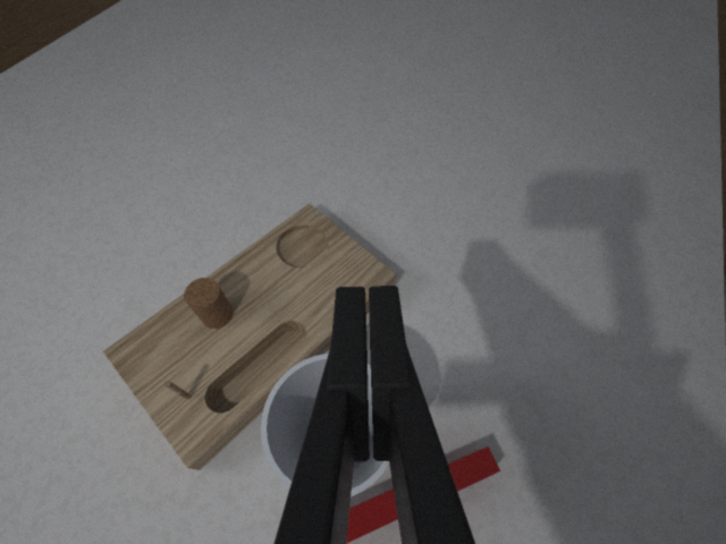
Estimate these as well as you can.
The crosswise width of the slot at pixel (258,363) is 25 mm.
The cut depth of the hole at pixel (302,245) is 6 mm.
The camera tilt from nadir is 31°.
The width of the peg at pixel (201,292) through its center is 25 mm.
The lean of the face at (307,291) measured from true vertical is 90°.
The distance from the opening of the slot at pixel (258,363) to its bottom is 21 mm.
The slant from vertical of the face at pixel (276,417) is 7°.
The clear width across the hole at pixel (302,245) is 46 mm.
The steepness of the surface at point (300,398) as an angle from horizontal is 83°.
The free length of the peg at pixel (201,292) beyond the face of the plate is 38 mm.
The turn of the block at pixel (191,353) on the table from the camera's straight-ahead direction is 41°.
